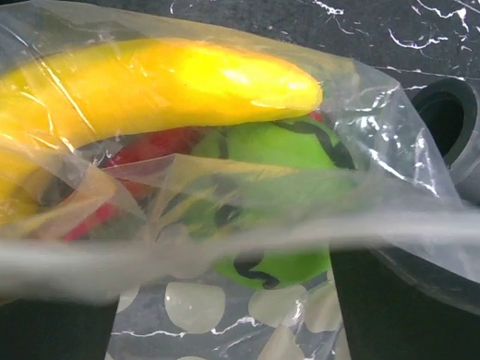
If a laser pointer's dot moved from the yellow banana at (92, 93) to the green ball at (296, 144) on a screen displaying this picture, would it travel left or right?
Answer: right
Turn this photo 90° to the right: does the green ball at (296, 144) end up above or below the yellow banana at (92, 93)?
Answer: below
